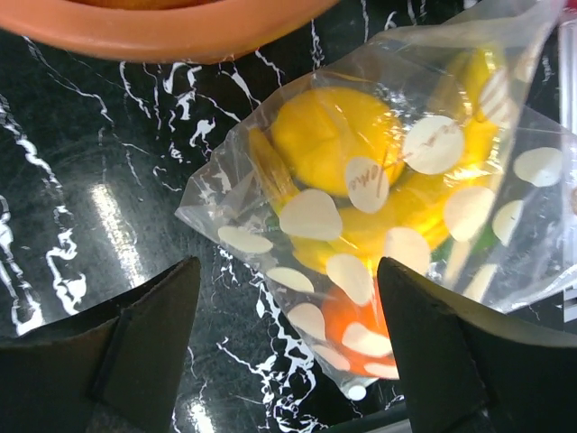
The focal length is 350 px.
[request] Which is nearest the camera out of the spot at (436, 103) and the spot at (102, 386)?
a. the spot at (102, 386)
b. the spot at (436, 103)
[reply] a
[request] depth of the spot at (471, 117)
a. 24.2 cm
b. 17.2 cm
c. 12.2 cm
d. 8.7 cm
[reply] b
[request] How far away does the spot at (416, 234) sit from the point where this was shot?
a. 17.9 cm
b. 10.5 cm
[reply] a
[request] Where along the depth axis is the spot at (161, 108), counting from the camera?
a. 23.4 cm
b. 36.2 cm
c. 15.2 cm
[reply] a
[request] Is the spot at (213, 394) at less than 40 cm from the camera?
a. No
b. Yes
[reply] b
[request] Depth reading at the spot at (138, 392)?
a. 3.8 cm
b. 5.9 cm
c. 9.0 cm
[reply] c
